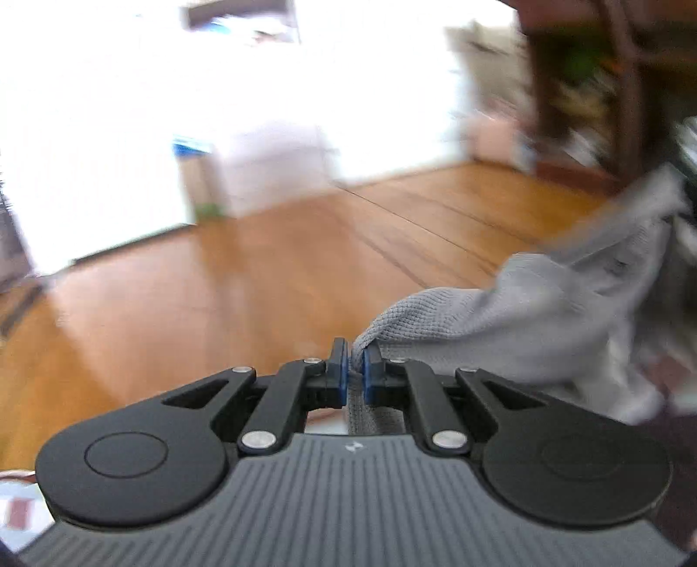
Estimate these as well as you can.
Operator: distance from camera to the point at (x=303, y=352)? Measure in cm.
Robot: 45.2 centimetres
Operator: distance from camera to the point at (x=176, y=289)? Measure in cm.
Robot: 72.1 centimetres
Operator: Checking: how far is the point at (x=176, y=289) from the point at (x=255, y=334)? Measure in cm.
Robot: 36.2 centimetres
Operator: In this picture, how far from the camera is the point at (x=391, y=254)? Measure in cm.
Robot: 66.1 centimetres
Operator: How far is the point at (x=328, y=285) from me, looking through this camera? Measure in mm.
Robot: 598 millimetres
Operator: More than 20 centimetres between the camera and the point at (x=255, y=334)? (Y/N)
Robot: Y
